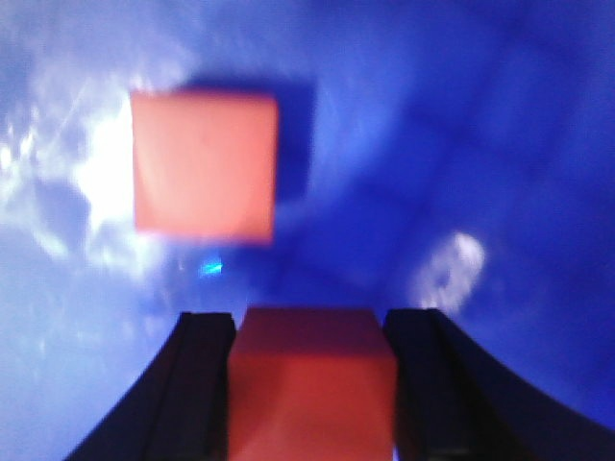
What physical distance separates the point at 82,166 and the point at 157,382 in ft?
0.331

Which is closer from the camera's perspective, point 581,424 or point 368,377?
point 581,424

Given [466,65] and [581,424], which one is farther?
[466,65]

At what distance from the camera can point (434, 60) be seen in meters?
0.163

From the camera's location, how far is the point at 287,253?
0.173 m

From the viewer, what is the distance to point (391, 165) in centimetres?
17.0

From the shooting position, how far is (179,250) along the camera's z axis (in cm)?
17.1

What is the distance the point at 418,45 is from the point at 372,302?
0.093 meters

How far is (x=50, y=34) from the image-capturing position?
0.152 metres

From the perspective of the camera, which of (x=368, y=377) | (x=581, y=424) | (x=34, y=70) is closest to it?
(x=581, y=424)

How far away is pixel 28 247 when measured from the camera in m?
0.167

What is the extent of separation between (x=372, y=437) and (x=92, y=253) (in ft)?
0.392

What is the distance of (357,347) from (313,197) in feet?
0.263

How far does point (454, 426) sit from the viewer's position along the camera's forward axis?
80mm

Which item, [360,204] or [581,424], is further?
[360,204]

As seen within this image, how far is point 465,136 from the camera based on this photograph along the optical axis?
170 mm

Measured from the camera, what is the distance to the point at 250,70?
15.9 centimetres

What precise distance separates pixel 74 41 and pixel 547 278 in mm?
186

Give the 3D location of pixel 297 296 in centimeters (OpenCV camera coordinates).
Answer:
(-0.4, 3.0, 17.6)

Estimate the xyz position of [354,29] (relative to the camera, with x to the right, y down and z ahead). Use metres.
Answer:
(0.016, -0.062, 0.159)

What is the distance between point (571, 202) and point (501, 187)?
0.028m

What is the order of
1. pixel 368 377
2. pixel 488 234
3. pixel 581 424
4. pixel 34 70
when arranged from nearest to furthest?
1. pixel 581 424
2. pixel 368 377
3. pixel 34 70
4. pixel 488 234

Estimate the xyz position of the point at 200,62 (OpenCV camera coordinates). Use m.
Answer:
(-0.035, -0.050, 0.157)
